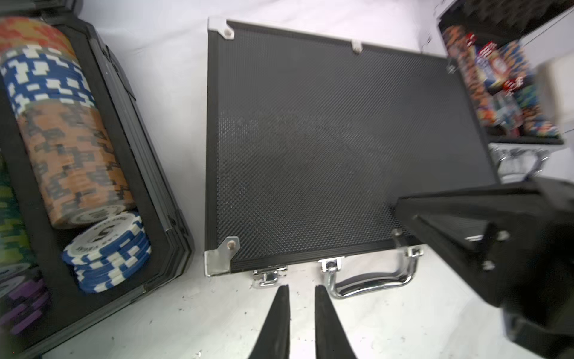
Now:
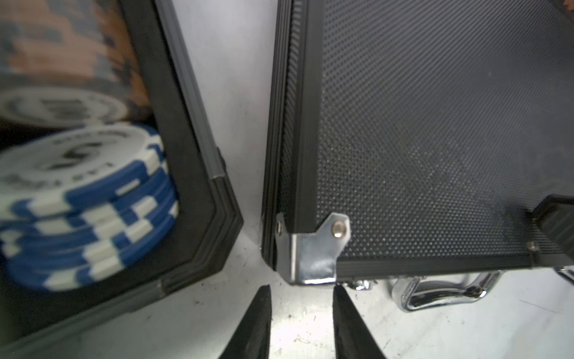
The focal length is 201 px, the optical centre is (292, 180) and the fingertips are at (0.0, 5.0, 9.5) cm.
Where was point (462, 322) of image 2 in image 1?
[401, 304]
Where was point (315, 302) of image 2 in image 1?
[264, 301]
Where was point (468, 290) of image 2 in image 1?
[400, 278]
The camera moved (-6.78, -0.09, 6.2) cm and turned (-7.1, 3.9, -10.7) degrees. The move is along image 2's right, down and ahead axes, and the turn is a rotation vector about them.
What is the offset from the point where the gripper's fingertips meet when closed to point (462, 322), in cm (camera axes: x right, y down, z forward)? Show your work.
Match in image 1: (401, 304)
Lens distortion: small
Without the rotation = (401, 304) rotated by (7.1, -3.9, 10.7) degrees = (357, 284)
Disparity in x = 357 - 462 = -105 px
Pixels from centre = 357 - 292 = 65 px
Depth = (focal length · move right - pixels from centre · move ahead) / disparity = (201 · (-6.78) - 65 · 6.2) / (-105) = (-1362.78 - 403) / (-105) = -1765.78 / (-105) = 16.8 cm
Right of the camera ≈ 14.2 cm
Down from the camera ≈ 11.1 cm
Offset = (right, down, depth) - fingertips = (14.2, 11.1, 16.8) - (0.0, 5.0, 9.5) = (14.2, 6.1, 7.3) cm
Between the fingers? no
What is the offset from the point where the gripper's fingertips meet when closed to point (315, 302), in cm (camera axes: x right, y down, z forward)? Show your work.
Match in image 1: (264, 301)
Lens distortion: small
Without the rotation = (264, 301) rotated by (7.1, -3.9, 10.7) degrees = (233, 263)
Disparity in x = 233 - 315 = -82 px
Pixels from centre = 233 - 292 = -59 px
Depth = (focal length · move right - pixels from centre · move ahead) / disparity = (201 · (-6.78) - (-59) · 6.2) / (-82) = (-1362.78 - (-365.8)) / (-82) = -996.98 / (-82) = 12.2 cm
Right of the camera ≈ 1.4 cm
Down from the camera ≈ 7.0 cm
Offset = (right, down, depth) - fingertips = (1.4, 7.0, 12.2) - (0.0, 5.0, 9.5) = (1.4, 2.0, 2.7) cm
Between the fingers? no
